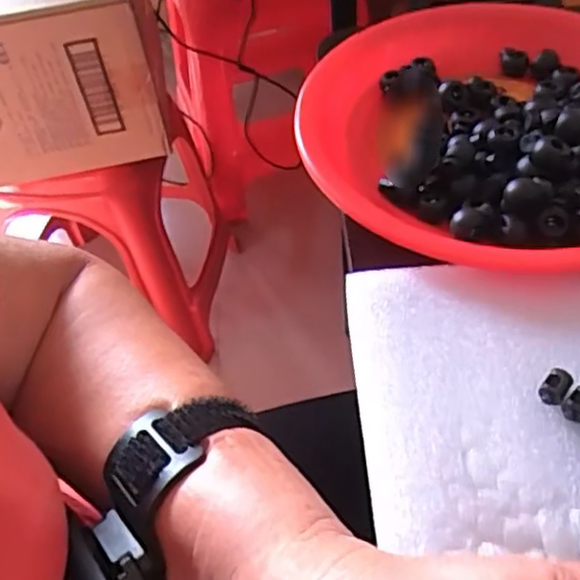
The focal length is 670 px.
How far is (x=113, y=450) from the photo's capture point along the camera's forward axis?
262 mm

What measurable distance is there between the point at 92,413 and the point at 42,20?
1.845ft

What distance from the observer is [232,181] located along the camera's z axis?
1.296 m

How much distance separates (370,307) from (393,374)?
0.037 m

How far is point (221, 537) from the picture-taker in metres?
0.219

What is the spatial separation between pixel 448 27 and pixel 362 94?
8.1cm

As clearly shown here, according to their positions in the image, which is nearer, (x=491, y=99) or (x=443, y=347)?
(x=443, y=347)

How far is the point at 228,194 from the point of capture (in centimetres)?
130.3

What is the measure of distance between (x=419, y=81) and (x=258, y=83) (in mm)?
728

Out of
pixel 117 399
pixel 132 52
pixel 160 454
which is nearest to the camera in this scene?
pixel 160 454

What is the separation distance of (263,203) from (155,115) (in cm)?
52.3

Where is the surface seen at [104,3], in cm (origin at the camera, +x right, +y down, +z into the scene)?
(-19.8, -30.5, 68.3)

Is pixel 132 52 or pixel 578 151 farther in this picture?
pixel 132 52

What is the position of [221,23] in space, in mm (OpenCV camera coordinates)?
(-118, -462, 1115)

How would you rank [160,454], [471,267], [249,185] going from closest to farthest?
[160,454] < [471,267] < [249,185]

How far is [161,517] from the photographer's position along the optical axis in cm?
23.8

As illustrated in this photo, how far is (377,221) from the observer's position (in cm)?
32.4

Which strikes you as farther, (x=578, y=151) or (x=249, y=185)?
(x=249, y=185)

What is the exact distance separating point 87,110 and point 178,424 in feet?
2.018

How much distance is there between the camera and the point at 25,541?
21.9 centimetres

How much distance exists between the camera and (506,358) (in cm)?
28.9

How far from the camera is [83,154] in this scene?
0.825m

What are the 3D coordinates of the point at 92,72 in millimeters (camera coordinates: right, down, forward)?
(-226, -247, 740)
